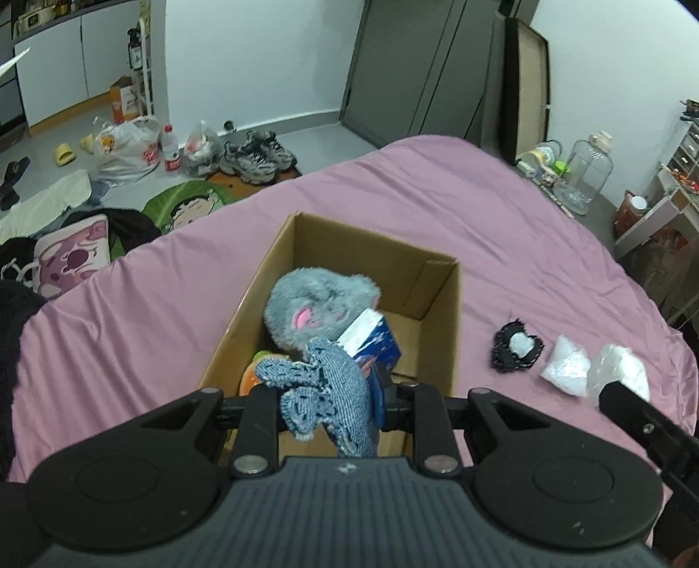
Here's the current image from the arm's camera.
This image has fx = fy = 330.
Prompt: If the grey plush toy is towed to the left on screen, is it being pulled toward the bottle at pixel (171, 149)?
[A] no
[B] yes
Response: [B]

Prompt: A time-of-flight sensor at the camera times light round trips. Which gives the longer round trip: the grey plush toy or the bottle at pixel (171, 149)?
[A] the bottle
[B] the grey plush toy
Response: [A]

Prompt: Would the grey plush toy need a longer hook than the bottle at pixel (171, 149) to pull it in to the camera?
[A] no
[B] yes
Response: [A]

